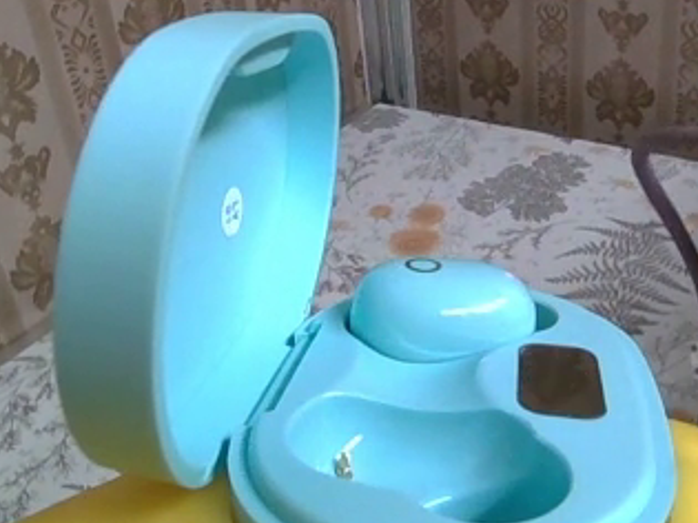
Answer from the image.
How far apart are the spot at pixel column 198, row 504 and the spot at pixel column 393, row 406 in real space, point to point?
Approximately 0.019m.

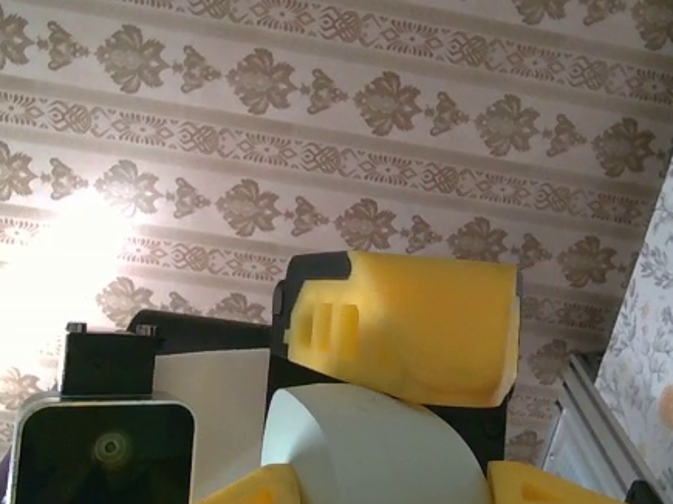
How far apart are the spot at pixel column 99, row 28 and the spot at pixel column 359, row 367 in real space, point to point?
Approximately 0.638m.

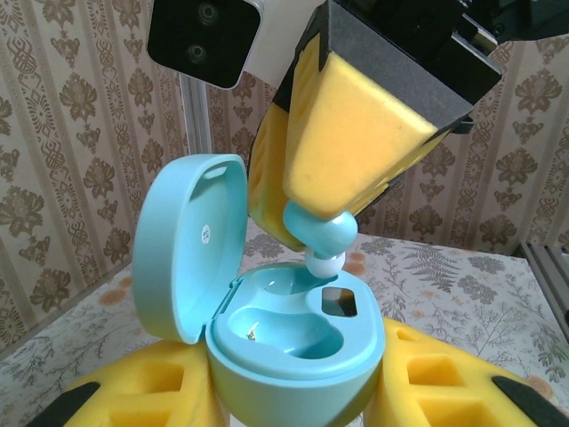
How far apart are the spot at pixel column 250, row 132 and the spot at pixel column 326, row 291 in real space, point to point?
Approximately 0.747m.

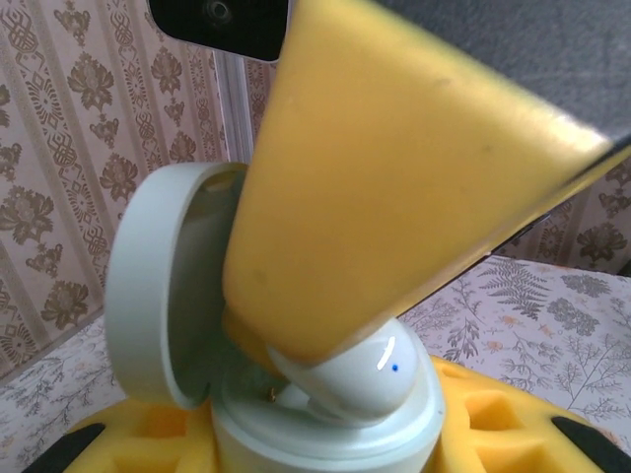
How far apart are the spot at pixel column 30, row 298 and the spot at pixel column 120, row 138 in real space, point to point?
Approximately 0.252m.

